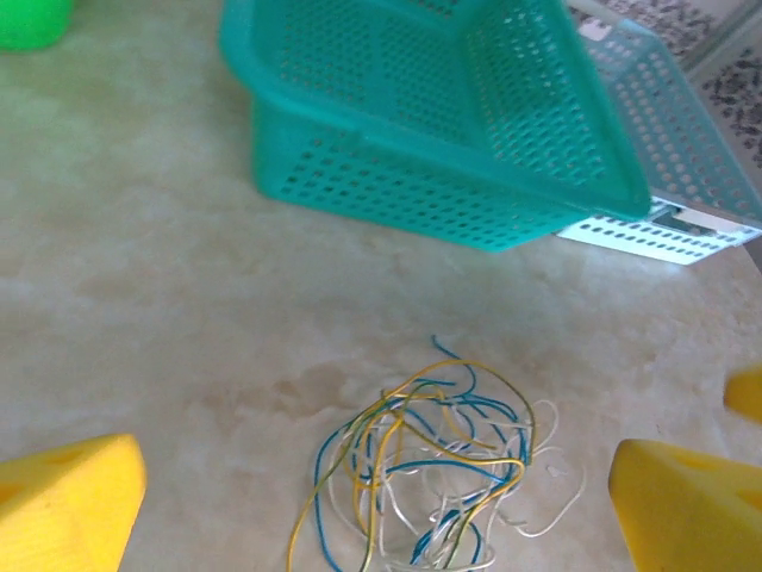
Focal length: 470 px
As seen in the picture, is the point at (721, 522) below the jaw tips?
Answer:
Yes.
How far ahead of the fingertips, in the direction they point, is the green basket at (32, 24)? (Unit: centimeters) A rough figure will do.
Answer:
22cm.
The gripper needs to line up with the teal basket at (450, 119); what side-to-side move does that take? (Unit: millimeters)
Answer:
66mm right to line up with the teal basket at (450, 119).
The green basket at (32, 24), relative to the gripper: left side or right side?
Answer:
Left!
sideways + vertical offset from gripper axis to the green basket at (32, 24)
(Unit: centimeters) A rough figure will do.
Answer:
The in-plane displacement from the gripper axis to the green basket at (32, 24) amounts to 19cm left and 9cm up.
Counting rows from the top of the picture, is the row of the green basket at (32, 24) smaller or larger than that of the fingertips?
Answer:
The row number is smaller for the green basket at (32, 24).
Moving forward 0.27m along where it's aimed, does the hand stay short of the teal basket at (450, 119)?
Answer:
yes
